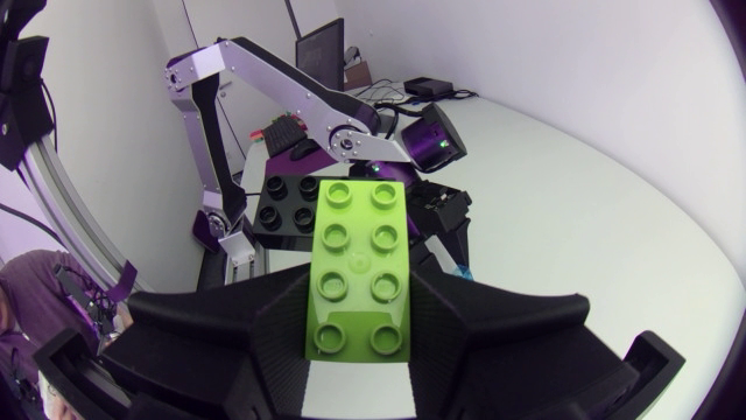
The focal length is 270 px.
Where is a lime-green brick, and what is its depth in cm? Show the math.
Position in the image: (359, 250)
Edges: (310, 270), (408, 270)
Span in the image = 408 - 310 = 98 px
True span: about 3.4 cm
Depth = focal length * true span / span in the image = 270 * 3.4 / 98 = 9.4 cm
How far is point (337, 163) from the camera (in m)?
0.781
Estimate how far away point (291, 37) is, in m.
2.194
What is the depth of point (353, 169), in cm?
32.0
